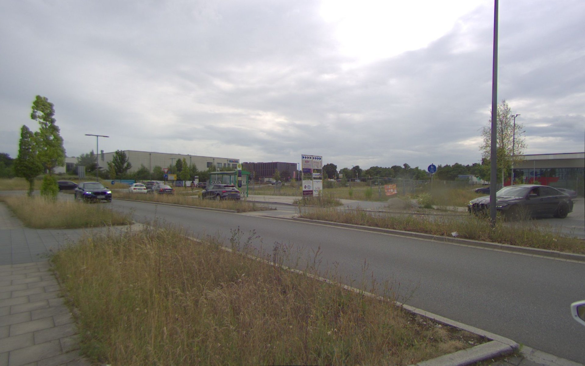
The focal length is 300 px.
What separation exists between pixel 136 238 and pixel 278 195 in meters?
20.1

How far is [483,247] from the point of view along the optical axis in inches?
266

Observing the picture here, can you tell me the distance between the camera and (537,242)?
6.73 m

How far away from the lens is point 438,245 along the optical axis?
703 centimetres

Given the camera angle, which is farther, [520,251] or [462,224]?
[462,224]

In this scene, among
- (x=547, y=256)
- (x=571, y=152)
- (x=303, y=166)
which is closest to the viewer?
(x=547, y=256)

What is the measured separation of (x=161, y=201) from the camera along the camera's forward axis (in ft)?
68.9

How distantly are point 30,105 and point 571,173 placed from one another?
69300 mm

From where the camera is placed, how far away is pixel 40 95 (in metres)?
16.2

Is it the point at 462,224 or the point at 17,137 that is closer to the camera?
the point at 462,224

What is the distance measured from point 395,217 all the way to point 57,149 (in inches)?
686

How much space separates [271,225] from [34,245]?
614 centimetres

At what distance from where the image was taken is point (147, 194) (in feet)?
78.4

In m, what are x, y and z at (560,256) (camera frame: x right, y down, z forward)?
(5.26, 1.36, 5.95)

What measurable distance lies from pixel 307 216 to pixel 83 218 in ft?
26.2

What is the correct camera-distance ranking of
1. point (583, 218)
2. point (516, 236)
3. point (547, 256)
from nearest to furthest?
point (547, 256) < point (516, 236) < point (583, 218)

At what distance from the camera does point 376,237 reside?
26.3 ft

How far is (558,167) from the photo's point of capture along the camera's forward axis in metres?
51.3

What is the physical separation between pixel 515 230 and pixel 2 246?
1260cm

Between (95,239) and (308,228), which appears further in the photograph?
(308,228)

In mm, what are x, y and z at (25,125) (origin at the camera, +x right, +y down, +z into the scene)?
(-21673, -4621, 24111)

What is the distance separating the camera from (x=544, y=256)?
6.04m

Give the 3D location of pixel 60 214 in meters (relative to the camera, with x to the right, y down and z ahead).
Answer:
(-8.91, 1.08, 11.40)
